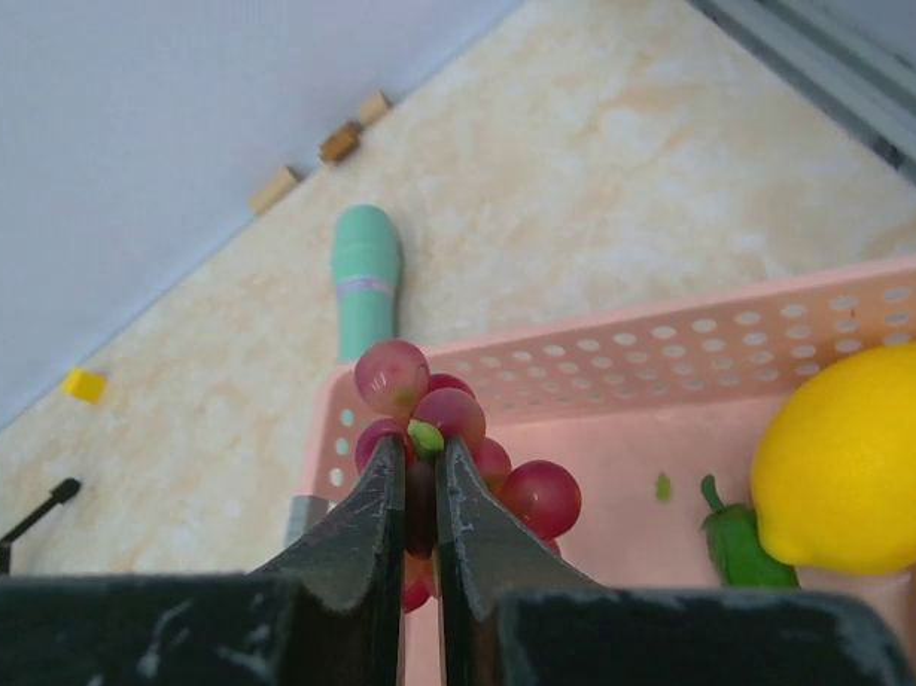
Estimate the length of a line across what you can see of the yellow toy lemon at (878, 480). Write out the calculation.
Real size ≈ 7.2 cm
Edge pixels: (878, 347), (878, 573)
Size in pixels = 573 - 347 = 226 px
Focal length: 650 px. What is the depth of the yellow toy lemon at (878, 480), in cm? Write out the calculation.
Distance from the camera = focal length * real size / size in pixels = 650 * 7.2 / 226 = 20.7 cm
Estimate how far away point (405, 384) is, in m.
0.151
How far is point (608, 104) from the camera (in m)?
0.406
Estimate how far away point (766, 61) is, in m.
0.371
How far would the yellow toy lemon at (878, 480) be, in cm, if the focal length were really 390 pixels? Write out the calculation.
Distance from the camera = focal length * real size / size in pixels = 390 * 7.2 / 226 = 12.4 cm
